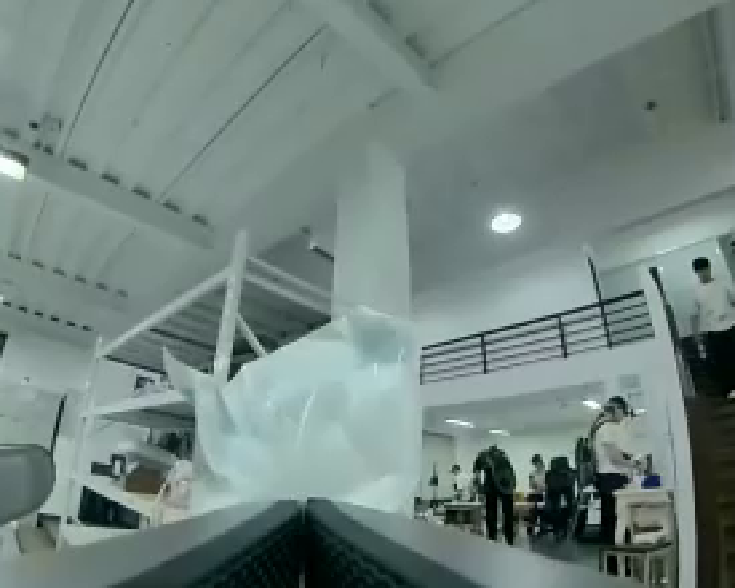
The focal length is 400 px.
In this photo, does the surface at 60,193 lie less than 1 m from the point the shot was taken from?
no
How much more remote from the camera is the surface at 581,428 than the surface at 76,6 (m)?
Around 4.47 m deeper.
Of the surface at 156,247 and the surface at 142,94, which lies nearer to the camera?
The nearer one is the surface at 142,94.
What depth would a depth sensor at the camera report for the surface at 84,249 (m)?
That's 3.07 m.
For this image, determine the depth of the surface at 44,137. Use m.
Maybe 1.90 m.
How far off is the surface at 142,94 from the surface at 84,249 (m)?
Roughly 2.01 m in a straight line.
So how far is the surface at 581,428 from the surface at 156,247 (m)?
My estimate is 6.19 m.
